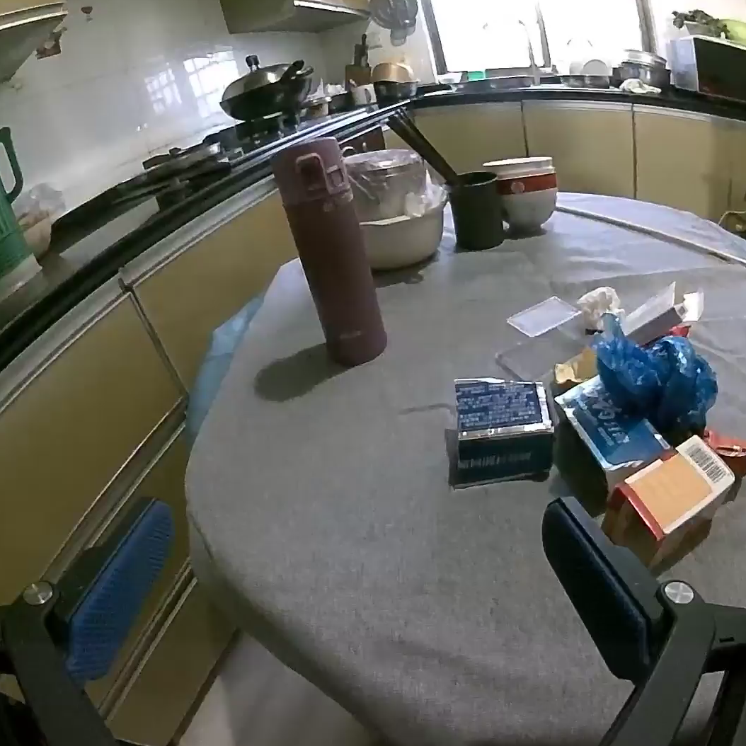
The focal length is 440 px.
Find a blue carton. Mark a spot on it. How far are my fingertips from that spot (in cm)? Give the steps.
Where the fingertips would meet: pixel (353, 488), depth ≈ 13.1 cm
Blue carton: pixel (503, 418), depth ≈ 28.8 cm
Forward = object depth - fingertip depth = 28.8 - 13.1 = 15.7 cm
Right of the fingertips ≈ 10.3 cm
Down from the fingertips ≈ -0.5 cm
Straight-line distance = sqrt(forward^2 + right^2 + down^2) = sqrt(15.7^2 + 10.3^2 + (-0.5)^2) = 18.8 cm
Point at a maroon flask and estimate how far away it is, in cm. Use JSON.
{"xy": [311, 172], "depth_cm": 32.6}
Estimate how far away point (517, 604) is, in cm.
22.1
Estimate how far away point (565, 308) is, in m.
0.37
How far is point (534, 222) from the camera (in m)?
0.60
